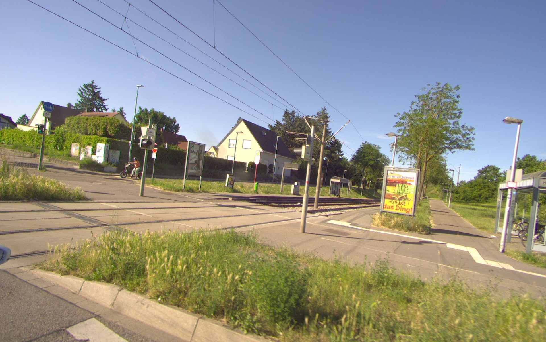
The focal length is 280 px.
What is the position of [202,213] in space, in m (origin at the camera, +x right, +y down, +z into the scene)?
(-2.68, 1.24, 10.54)

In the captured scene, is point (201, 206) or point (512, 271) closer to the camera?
point (512, 271)

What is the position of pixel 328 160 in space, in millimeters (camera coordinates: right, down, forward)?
(12652, -4036, 65689)

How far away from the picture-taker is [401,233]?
11.4 m

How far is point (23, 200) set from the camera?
27.1 ft

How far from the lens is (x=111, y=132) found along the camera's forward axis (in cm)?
2580

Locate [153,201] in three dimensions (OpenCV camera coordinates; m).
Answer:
(-5.16, 0.96, 11.99)

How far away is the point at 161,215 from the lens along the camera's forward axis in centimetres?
891

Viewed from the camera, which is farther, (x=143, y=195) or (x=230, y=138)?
(x=230, y=138)

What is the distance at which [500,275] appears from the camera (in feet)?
21.9

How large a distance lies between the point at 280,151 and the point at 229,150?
32.0 feet

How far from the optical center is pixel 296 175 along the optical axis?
201 ft

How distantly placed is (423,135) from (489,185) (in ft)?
230

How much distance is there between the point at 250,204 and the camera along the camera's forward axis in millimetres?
16595

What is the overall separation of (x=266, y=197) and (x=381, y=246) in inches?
535

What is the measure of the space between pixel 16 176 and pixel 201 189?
34.1 feet

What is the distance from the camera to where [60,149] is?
27.0 metres

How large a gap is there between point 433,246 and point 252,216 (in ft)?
21.9

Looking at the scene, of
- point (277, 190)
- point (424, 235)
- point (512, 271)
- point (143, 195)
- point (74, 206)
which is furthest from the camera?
point (277, 190)

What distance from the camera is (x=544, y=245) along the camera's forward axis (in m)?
10.6

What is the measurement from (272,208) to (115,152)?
1527 cm

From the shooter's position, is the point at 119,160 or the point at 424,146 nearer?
the point at 424,146

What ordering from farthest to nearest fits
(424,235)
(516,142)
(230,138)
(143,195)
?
(230,138) → (143,195) → (424,235) → (516,142)
